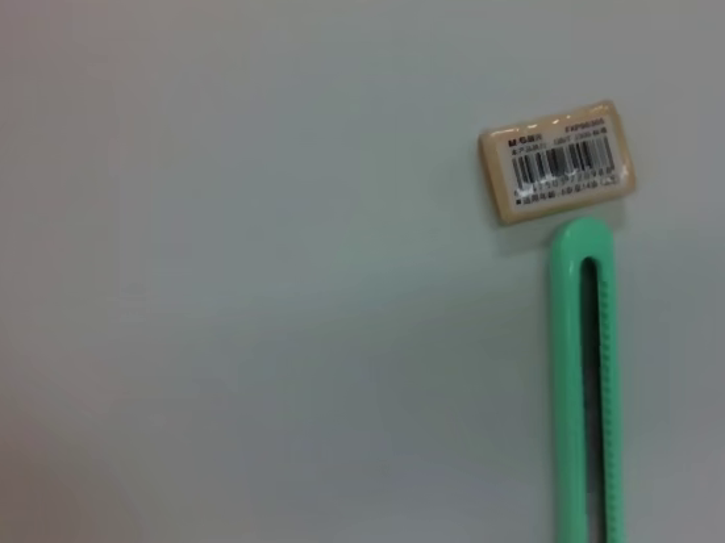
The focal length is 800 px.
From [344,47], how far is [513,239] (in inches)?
2.59

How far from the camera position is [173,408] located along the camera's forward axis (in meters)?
0.206

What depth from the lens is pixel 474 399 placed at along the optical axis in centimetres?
20.2

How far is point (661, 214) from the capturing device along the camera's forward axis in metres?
0.200

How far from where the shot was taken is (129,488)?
207mm

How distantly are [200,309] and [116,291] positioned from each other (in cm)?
2.3

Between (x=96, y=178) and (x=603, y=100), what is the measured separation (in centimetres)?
13.1

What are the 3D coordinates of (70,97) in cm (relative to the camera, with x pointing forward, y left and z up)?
(21.0, 7.6, 4.6)

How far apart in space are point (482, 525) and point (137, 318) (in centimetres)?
10.2

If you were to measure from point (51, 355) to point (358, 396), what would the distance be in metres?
0.080

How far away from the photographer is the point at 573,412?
199 mm

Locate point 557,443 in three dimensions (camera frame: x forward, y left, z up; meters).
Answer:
(0.200, -0.048, -0.043)

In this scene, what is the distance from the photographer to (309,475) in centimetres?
20.4

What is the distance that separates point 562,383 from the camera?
0.656 feet

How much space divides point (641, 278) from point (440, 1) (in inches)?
3.39

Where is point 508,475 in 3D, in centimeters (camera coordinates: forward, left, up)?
(20.1, -3.6, -5.1)

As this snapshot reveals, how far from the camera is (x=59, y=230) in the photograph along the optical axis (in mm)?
209

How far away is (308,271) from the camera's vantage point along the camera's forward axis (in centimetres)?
20.5
